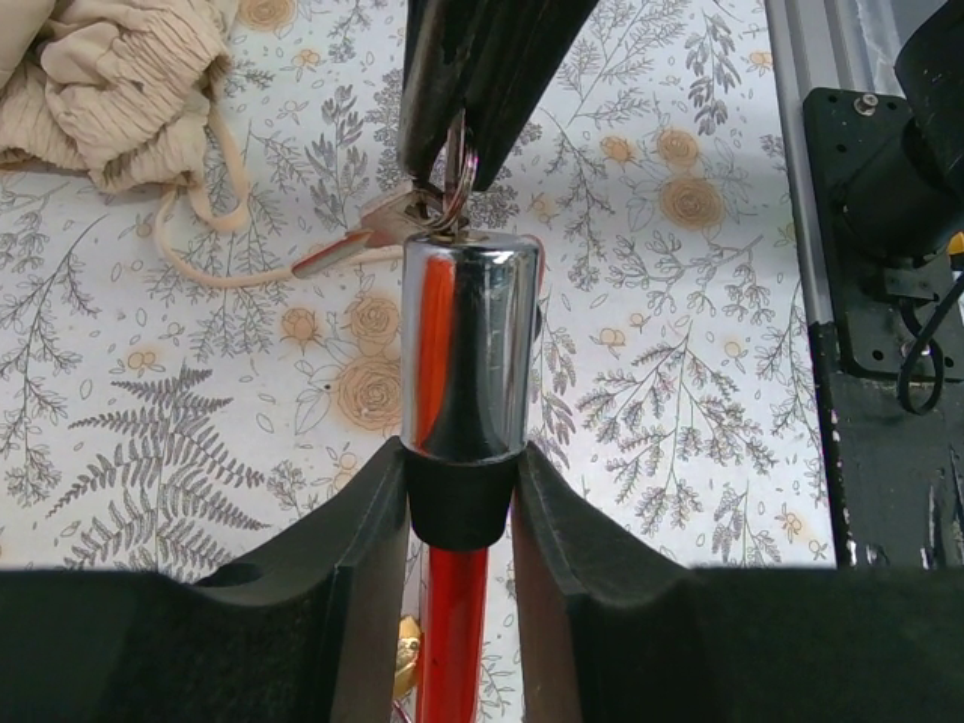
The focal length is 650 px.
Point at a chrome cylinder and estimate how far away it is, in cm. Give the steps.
Pixel: (472, 279)
Endpoints: (454, 463), (475, 230)
Apparent size = sqrt((475 - 454)**2 + (463 - 230)**2) = 234 px
Actual size ~ 4.2 cm
Distance = focal length * actual size / apparent size = 650 * 4.2 / 234 = 11.7 cm
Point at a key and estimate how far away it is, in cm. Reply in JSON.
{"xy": [392, 211], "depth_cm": 11.7}
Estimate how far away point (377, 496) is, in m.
0.105
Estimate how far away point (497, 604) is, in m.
0.299
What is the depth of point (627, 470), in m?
0.327
